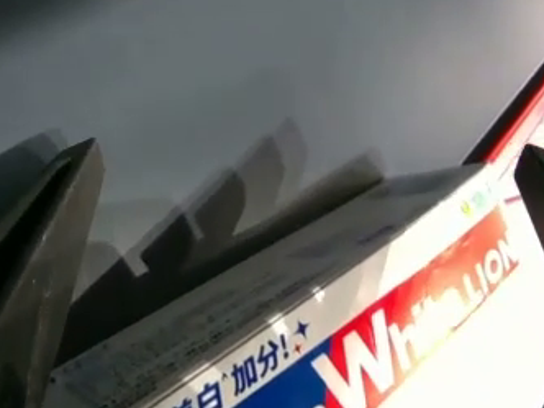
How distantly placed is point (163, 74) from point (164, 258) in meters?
0.052

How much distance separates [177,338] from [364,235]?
0.056 m

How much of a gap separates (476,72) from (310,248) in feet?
0.451

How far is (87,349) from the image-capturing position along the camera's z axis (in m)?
0.129

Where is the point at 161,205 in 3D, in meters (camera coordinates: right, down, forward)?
(-0.030, 0.001, 0.144)

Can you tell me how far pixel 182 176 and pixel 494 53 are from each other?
17.3 cm

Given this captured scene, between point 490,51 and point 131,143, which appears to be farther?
point 490,51

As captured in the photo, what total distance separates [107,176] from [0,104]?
0.099 feet

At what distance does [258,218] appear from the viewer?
16.1 cm

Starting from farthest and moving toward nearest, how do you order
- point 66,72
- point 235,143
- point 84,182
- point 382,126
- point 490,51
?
point 490,51 → point 382,126 → point 235,143 → point 66,72 → point 84,182

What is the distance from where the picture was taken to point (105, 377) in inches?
4.44

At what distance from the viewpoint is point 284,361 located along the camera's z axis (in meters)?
0.112

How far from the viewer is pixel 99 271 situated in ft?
0.438

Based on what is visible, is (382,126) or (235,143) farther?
(382,126)

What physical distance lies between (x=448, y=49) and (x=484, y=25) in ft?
0.115

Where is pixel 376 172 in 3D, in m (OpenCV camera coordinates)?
(0.037, -0.011, 0.190)

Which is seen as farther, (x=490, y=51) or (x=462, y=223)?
(x=490, y=51)

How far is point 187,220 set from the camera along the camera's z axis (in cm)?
14.8

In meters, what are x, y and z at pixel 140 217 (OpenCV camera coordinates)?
(-0.035, 0.004, 0.141)

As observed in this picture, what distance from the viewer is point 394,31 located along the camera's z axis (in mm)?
208

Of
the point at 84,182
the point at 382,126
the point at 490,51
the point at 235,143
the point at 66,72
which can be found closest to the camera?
the point at 84,182

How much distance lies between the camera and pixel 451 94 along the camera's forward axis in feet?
0.729

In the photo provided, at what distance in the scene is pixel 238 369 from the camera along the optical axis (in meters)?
0.107
